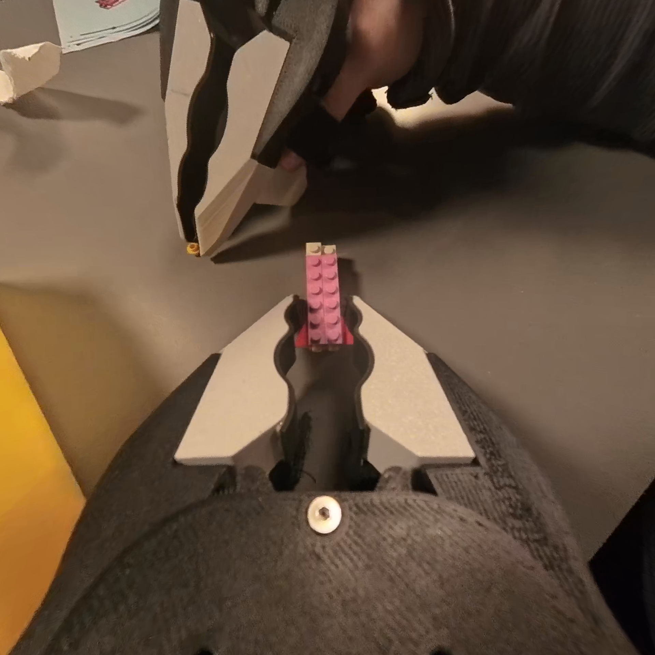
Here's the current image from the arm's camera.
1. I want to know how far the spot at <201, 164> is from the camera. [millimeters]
Depth: 143 mm.
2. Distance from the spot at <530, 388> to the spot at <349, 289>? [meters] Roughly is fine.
0.11 m or so.
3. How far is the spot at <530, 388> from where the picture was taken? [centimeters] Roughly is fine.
It's about 14 cm away.
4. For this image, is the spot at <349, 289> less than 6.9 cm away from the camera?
no
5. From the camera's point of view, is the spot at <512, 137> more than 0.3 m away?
no
